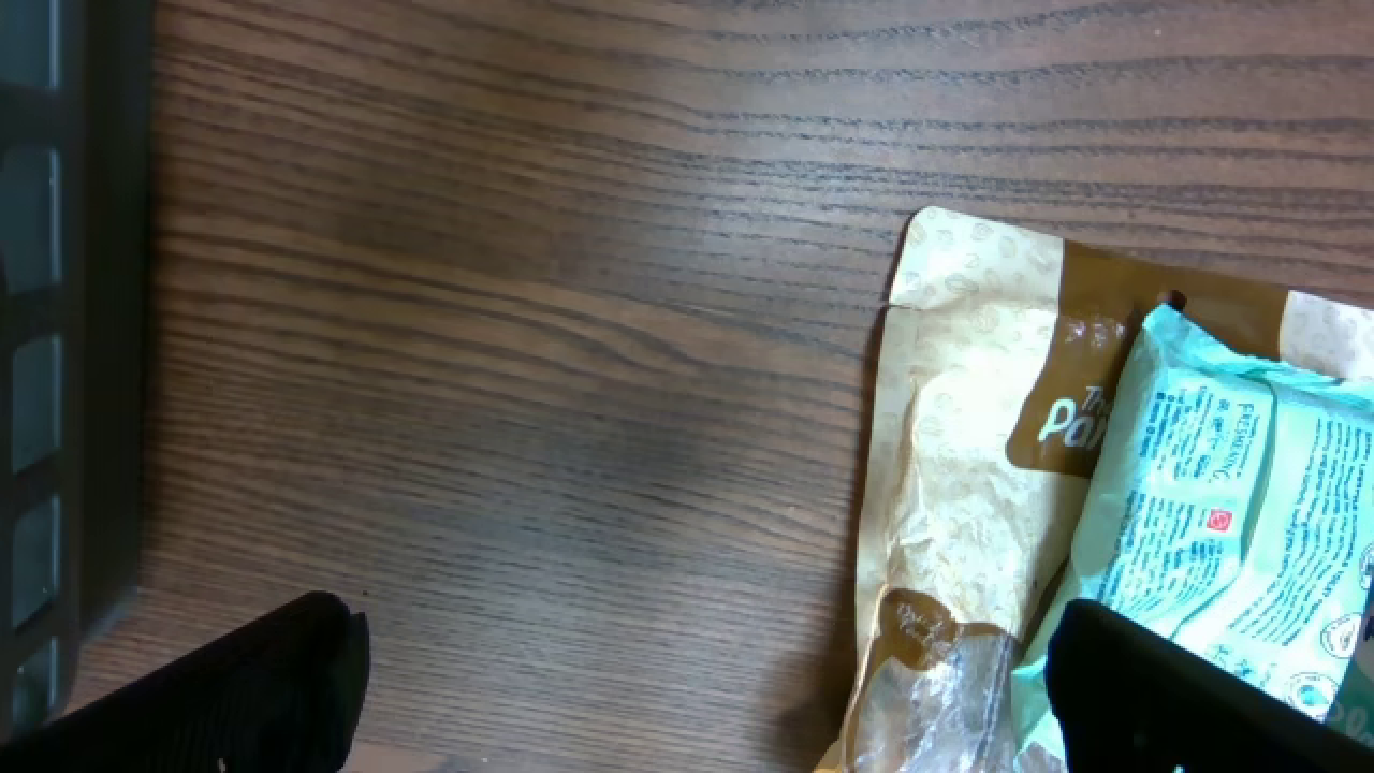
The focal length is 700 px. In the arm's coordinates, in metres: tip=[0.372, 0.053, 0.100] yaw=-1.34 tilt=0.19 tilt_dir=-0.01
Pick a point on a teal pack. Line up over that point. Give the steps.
Teal pack: pixel (1224, 537)
Where the gripper would land: (668, 406)
Offset right in the image: about 0.140 m
Offset up in the image: about -0.024 m
Image right, in the arm's axes = (cos(yaw), sin(yaw)) = (cos(-1.34), sin(-1.34)) = (0.229, -0.973)
Image up, in the arm's axes = (-sin(yaw), cos(yaw)) = (0.973, 0.229)
Move = offset right * image right + offset up * image up = 0.140 * (0.229, -0.973) + (-0.024) * (0.973, 0.229) = (0.009, -0.142) m
Goal = tip + move = (0.372, 0.053) + (0.009, -0.142) = (0.381, -0.089) m
Length of the move = sqrt(0.009^2 + (-0.142)^2) = 0.142 m
Lined up already (within 0.02 m)? 0.142 >= 0.02, so no
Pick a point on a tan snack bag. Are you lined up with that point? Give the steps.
Tan snack bag: pixel (1018, 310)
Where the gripper would land: (668, 406)
Offset right in the image: about 0.094 m
Offset up in the image: about 0.029 m
Image right, in the arm's axes = (cos(yaw), sin(yaw)) = (cos(-1.34), sin(-1.34)) = (0.229, -0.973)
Image up, in the arm's axes = (-sin(yaw), cos(yaw)) = (0.973, 0.229)
Move = offset right * image right + offset up * image up = 0.094 * (0.229, -0.973) + 0.029 * (0.973, 0.229) = (0.050, -0.085) m
Goal = tip + move = (0.372, 0.053) + (0.050, -0.085) = (0.422, -0.032) m
Length of the move = sqrt(0.050^2 + (-0.085)^2) = 0.099 m
Lined up (within 0.02 m)? 0.099 >= 0.02, so no
